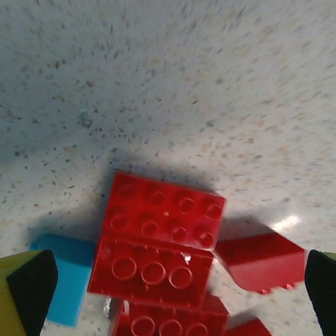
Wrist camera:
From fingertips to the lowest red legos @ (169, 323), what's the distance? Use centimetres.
around 8.5 centimeters
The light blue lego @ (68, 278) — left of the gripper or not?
yes
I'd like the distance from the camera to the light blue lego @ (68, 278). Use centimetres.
around 13.5 centimeters
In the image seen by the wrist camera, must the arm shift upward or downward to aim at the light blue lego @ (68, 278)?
down
